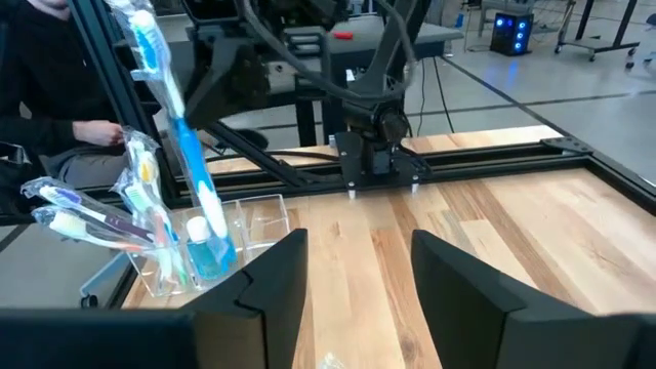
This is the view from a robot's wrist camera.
How much lateral travel brings the tool tip in line with the toothbrush @ column 59, row 196 in cm? Answer in a sentence.

The lateral move that lines the hand up with the toothbrush @ column 59, row 196 is 26.2 cm to the left.

how much further does the gripper need to advance to be level with the toothbrush @ column 59, row 196
(Unit: cm) Answer in a sentence.

For the fingertips to be even with the toothbrush @ column 59, row 196, the arm must advance 19.0 cm.

